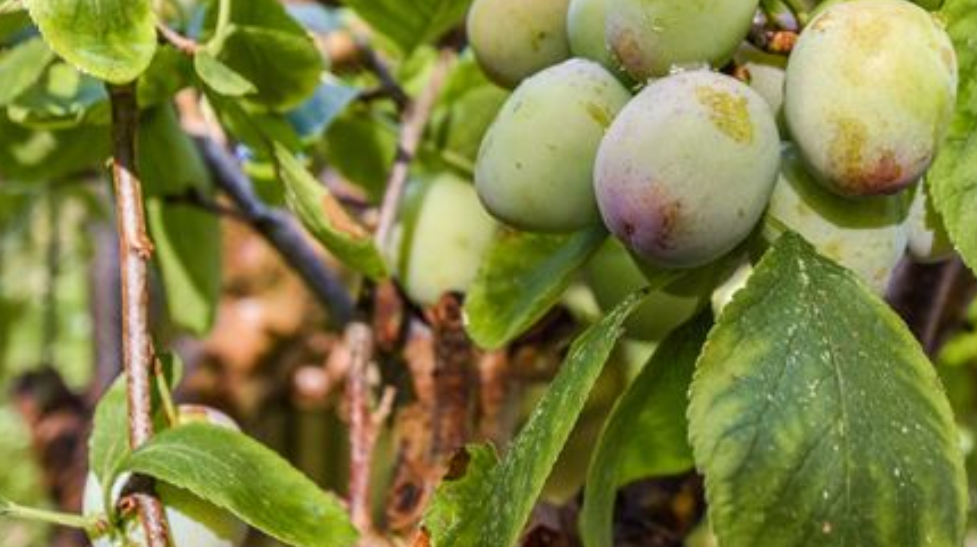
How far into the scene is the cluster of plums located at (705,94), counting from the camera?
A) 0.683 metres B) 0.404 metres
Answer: B
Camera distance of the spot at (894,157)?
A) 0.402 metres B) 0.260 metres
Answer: A
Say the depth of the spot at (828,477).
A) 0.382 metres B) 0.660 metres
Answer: A
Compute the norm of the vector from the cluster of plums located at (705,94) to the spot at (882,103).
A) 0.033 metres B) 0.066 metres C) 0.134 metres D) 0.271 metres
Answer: A
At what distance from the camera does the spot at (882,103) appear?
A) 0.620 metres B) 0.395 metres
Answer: B
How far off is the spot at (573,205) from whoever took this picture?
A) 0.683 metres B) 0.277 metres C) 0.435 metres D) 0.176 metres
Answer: C
